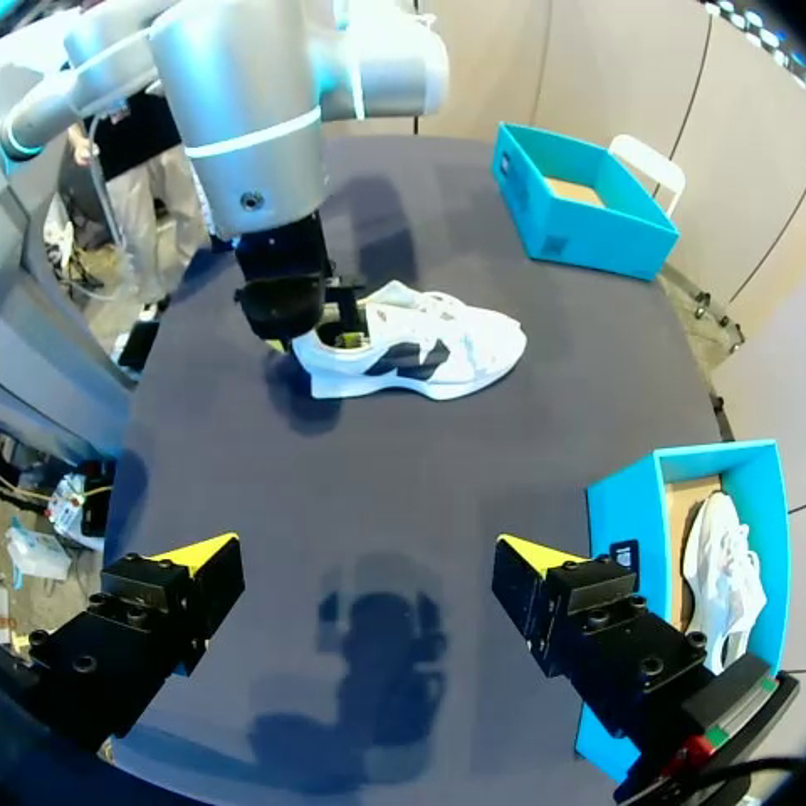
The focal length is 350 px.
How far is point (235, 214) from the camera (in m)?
0.206
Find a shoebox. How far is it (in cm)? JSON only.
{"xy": [583, 210], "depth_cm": 42.6}
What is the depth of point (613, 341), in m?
0.468
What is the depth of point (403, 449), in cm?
41.6
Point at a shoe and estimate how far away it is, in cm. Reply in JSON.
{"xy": [440, 348], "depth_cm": 39.3}
